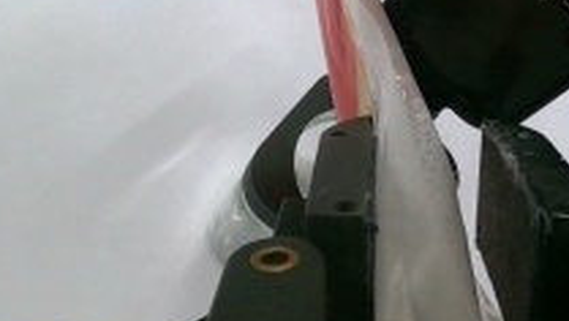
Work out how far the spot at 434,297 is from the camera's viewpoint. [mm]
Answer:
Approximately 80 mm.
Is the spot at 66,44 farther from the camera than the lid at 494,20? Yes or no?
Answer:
Yes
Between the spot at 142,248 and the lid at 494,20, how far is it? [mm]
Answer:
Somewhere around 178 mm.
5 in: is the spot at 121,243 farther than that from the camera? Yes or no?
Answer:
Yes
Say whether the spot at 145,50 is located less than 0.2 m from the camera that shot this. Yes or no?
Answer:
No
